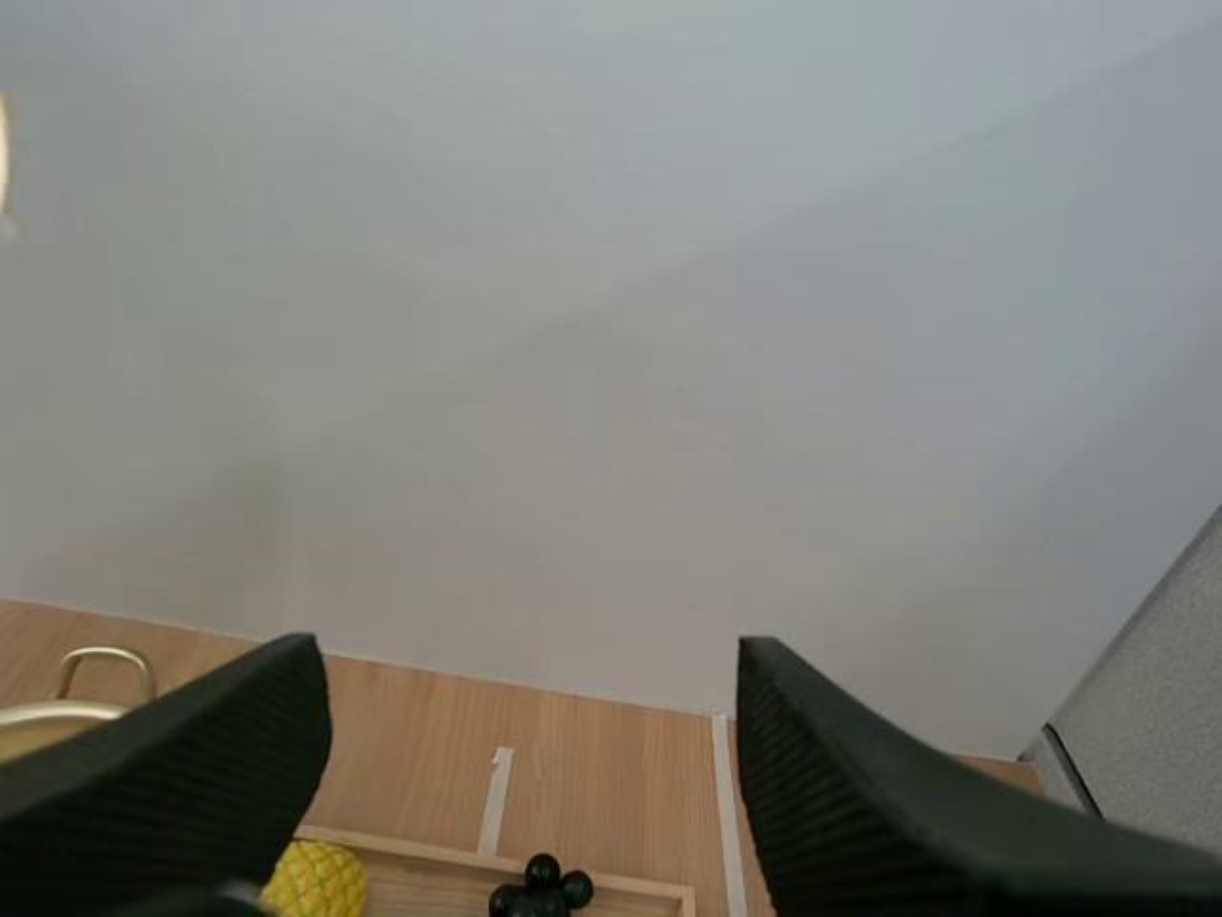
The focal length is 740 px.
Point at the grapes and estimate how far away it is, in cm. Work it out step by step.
Location: (537, 883)
Edges: (501, 885), (592, 885)
Size in the image = 592 - 501 = 91 px
Physical size: about 5.3 cm
Depth = focal length * physical size / size in the image = 740 * 5.3 / 91 = 43.1 cm
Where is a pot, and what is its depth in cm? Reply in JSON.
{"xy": [60, 703], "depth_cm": 41.4}
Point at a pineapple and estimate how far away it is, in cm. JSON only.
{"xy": [314, 879], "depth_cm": 37.4}
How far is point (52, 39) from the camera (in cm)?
34.2
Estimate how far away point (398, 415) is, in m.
0.452
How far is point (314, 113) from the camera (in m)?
0.356
